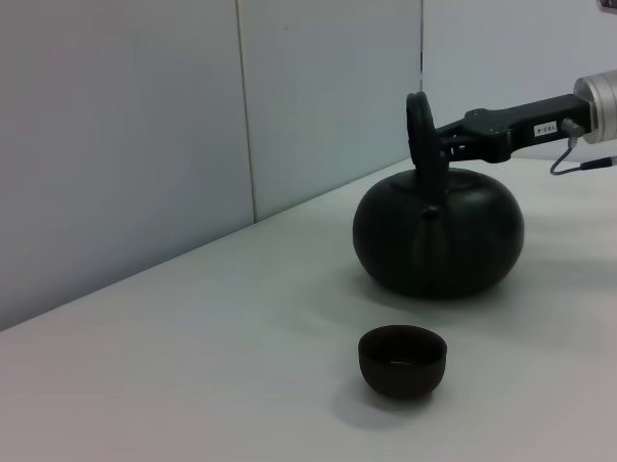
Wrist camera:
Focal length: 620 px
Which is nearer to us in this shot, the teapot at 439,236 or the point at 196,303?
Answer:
the teapot at 439,236
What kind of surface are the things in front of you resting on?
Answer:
A plain white surface
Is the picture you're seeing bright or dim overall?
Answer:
Bright, with soft light
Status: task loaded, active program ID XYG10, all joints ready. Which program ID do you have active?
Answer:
My active program ID is XYG10.
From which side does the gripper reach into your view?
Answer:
From the right
